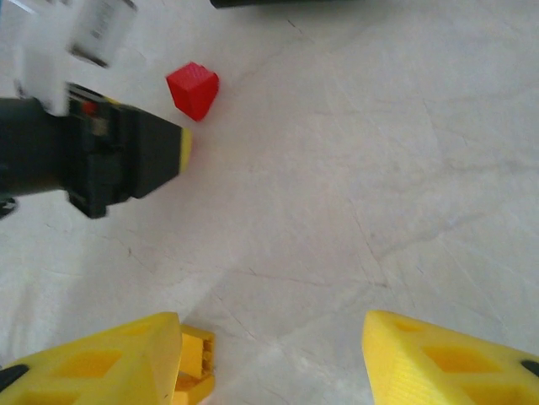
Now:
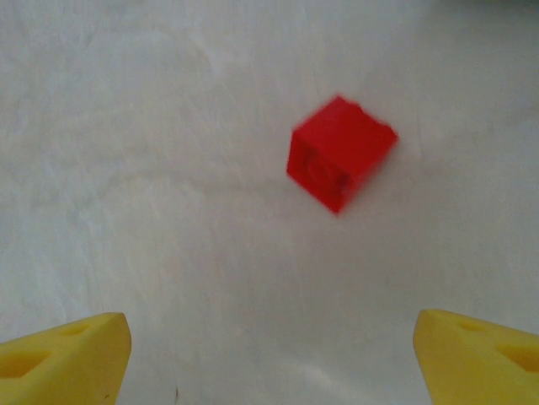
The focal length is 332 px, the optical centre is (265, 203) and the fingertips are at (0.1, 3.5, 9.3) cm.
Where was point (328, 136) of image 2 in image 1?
[186, 80]
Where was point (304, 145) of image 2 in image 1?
[178, 88]
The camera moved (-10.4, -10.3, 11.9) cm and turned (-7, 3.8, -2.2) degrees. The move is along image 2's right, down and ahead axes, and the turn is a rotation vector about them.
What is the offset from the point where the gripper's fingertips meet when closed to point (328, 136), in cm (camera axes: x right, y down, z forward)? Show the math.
In image 1: (186, 80)
Lens distortion: small
With the camera's turn undone = (186, 80) rotated by (7, -3.8, 2.2) degrees = (163, 25)
Disparity in x = 163 - 328 = -165 px
Pixels from centre = 163 - 265 = -102 px
Depth = (focal length · move right - pixels from centre · move ahead) / disparity = (332 · (-10.4) - (-102) · 11.9) / (-165) = (-3452.8 - (-1213.8)) / (-165) = -2239 / (-165) = 13.6 cm
Right of the camera = (x - centre x) · depth / focal length = (328 - 265) · 13.6 / 332 = 2.6 cm
Down from the camera = (y - centre y) · depth / focal length = (136 - 203) · 13.6 / 332 = -2.7 cm
From the fingertips = (right, down, depth) - fingertips = (2.6, -2.7, 13.6) - (0.1, 3.5, 9.3) = (2.5, -6.2, 4.3) cm
Between the fingers? no
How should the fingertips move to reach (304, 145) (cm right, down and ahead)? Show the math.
In image 1: (178, 88)
Lens distortion: small
With the camera's turn undone = (178, 88) rotated by (7, -3.8, 2.2) degrees = (154, 33)
Disparity in x = 154 - 304 = -150 px
Pixels from centre = 154 - 265 = -111 px
Depth = (focal length · move right - pixels from centre · move ahead) / disparity = (332 · (-10.4) - (-111) · 11.9) / (-150) = (-3452.8 - (-1320.9)) / (-150) = -2131.9 / (-150) = 14.2 cm
Right of the camera = (x - centre x) · depth / focal length = (304 - 265) · 14.2 / 332 = 1.7 cm
Down from the camera = (y - centre y) · depth / focal length = (145 - 203) · 14.2 / 332 = -2.5 cm
From the fingertips = (right, down, depth) - fingertips = (1.7, -2.5, 14.2) - (0.1, 3.5, 9.3) = (1.6, -6.0, 4.9) cm
Between the fingers? no
